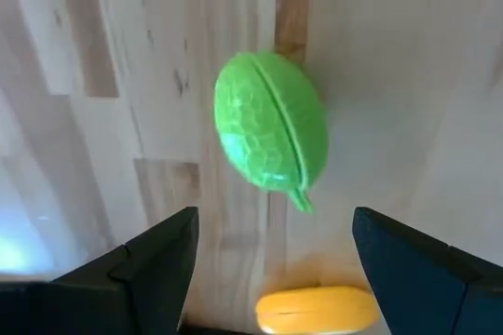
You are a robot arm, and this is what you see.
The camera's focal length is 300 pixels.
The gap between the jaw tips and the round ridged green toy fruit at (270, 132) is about 4 centimetres.
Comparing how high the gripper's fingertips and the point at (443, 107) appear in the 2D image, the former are lower.
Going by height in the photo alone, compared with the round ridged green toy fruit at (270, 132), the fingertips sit lower.
